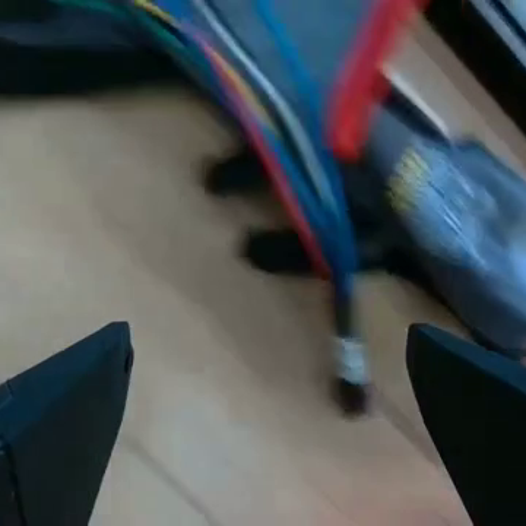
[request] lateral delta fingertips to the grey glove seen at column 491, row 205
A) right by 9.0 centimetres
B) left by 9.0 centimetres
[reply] A) right by 9.0 centimetres
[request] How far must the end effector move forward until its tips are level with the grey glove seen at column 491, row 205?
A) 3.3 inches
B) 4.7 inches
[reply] A) 3.3 inches
